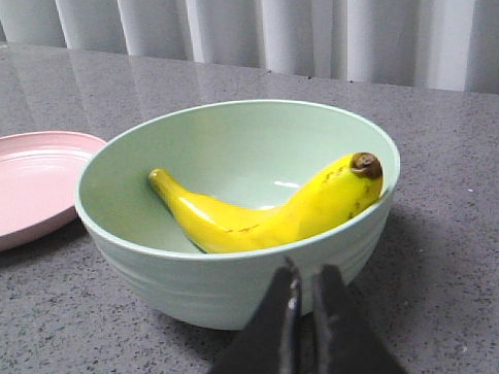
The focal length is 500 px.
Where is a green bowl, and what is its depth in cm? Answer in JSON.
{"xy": [247, 154], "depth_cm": 40.8}
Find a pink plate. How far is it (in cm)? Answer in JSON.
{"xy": [23, 175], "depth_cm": 50.3}
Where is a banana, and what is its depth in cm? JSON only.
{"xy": [345, 185], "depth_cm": 27.0}
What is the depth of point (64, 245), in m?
0.40
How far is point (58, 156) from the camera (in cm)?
52.5
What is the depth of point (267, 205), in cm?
40.3
